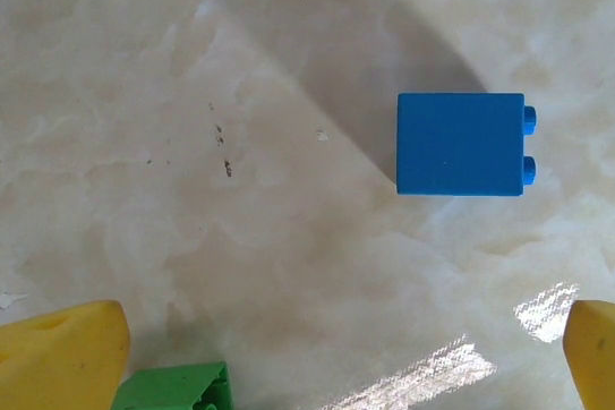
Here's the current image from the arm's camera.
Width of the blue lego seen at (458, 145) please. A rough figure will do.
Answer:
39 mm
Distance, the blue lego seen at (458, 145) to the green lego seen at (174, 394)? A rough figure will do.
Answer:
131 mm
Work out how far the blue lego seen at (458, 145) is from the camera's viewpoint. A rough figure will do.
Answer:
136 mm
